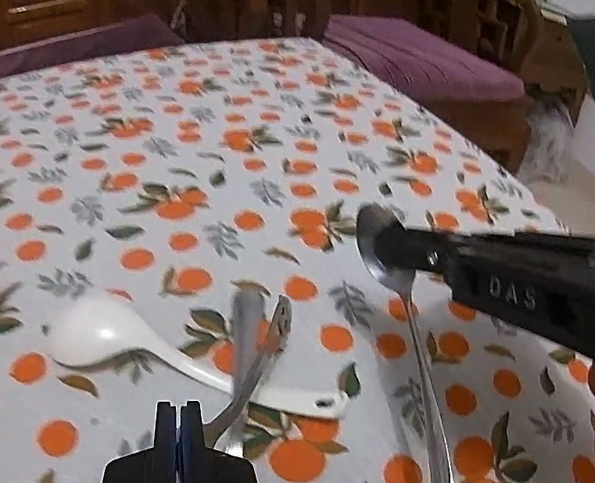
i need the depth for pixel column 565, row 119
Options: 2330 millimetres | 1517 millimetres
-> 1517 millimetres
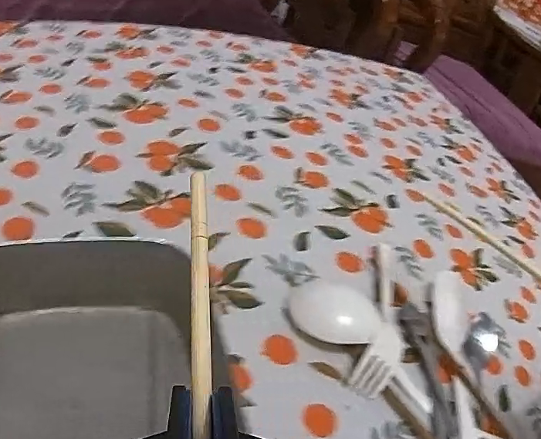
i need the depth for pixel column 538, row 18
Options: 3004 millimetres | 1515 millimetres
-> 1515 millimetres
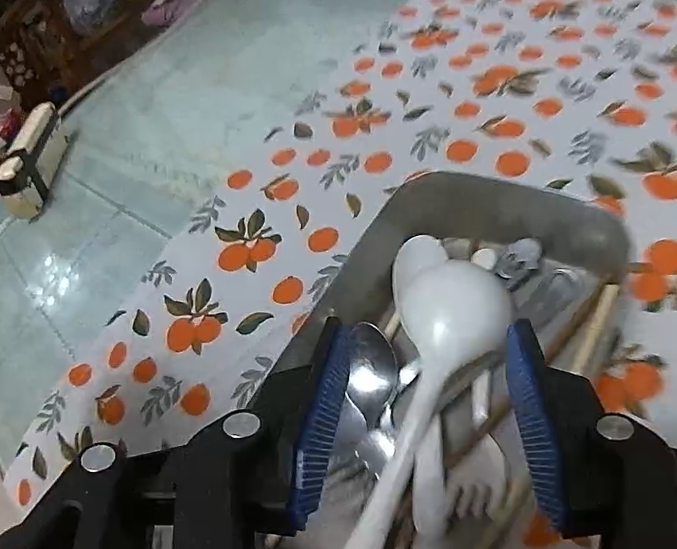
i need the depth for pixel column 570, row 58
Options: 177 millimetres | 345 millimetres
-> 345 millimetres
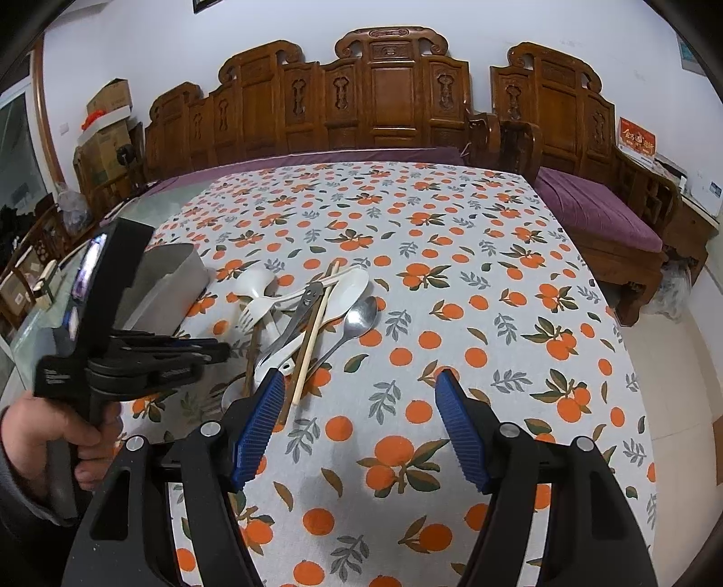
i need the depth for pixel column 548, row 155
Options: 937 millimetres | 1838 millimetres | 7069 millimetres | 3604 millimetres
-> 937 millimetres
